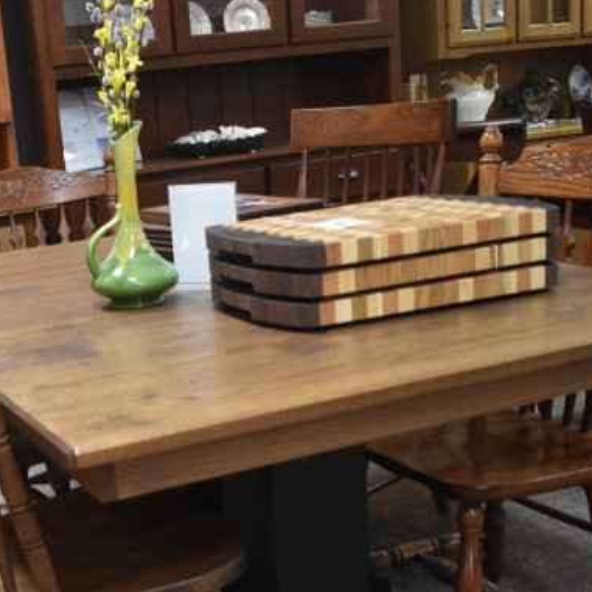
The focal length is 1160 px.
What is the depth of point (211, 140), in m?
3.844
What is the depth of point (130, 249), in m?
1.804
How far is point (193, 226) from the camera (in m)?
1.935
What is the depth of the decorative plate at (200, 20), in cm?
379.9
